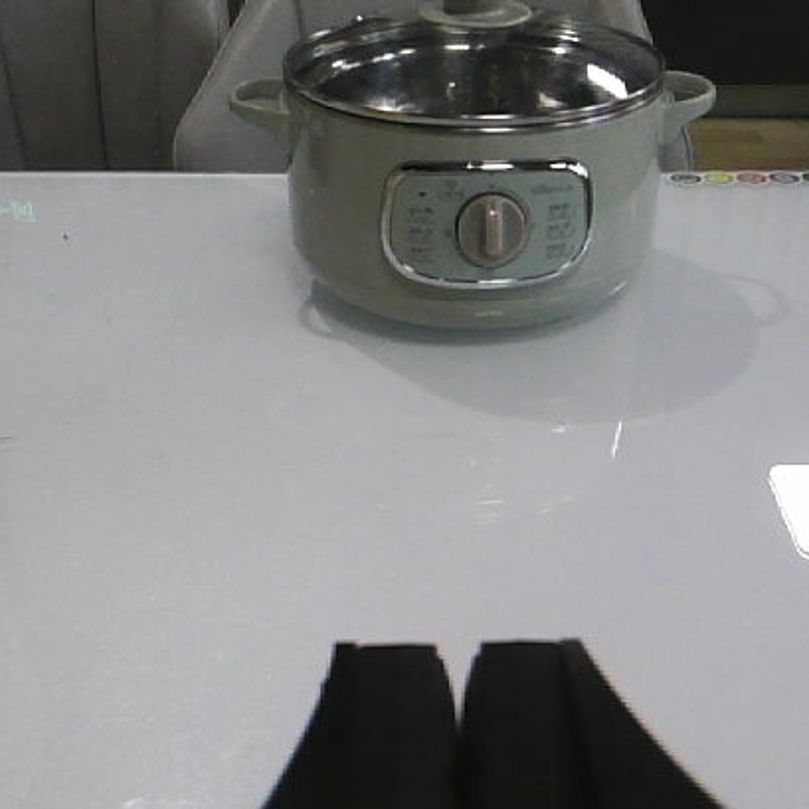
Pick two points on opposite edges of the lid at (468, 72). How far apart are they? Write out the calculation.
Actual size ≈ 23.5 cm
Opposite edges: (285, 80), (663, 64)
Size in the image = √((663 - 285)² + (80 - 64)²) = 378 px
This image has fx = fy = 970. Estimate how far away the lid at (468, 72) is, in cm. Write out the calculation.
Depth = focal length × actual size / size in the image = 970 × 23.5 / 378 = 60.3 cm
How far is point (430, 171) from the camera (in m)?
0.535
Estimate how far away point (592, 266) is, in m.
0.588
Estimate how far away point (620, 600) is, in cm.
43.1
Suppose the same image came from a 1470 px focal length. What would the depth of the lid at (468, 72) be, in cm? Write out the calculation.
Depth = focal length × actual size / size in the image = 1470 × 23.5 / 378 = 91.4 cm
